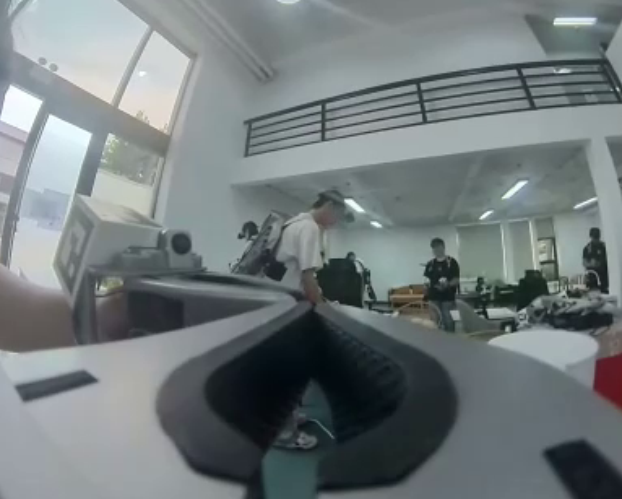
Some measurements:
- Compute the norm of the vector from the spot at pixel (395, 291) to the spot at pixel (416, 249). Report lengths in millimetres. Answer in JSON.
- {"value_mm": 1092}
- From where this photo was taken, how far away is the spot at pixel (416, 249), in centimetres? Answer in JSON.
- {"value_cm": 547.3}
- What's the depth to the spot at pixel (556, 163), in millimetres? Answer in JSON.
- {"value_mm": 2511}
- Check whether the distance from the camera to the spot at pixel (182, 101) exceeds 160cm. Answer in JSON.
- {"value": true}
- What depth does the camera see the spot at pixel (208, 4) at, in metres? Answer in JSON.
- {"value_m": 2.210}
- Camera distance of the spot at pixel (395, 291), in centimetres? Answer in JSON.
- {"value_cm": 562.1}
